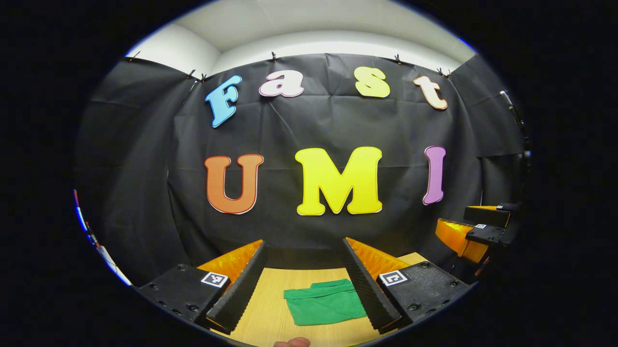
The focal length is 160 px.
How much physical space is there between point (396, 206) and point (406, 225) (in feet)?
0.466

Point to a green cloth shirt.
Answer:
(324, 304)

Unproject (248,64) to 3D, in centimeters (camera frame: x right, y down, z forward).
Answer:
(-35.4, -76.0, 64.5)

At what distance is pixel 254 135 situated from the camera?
648 mm

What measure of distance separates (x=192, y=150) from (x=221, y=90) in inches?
16.45

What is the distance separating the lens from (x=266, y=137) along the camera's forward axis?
25.14 inches

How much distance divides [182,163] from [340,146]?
2.677 feet

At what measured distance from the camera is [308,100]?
0.616 metres

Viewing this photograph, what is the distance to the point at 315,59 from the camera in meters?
0.613

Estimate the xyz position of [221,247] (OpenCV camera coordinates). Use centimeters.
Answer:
(-44.3, 41.9, 62.3)

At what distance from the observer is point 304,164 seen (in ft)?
2.001

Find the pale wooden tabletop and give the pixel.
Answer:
(270, 318)

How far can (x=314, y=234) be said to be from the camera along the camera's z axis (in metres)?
0.602

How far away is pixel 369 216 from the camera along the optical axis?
1.977ft

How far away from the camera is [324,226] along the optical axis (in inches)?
23.65

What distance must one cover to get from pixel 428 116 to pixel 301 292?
107.0 cm
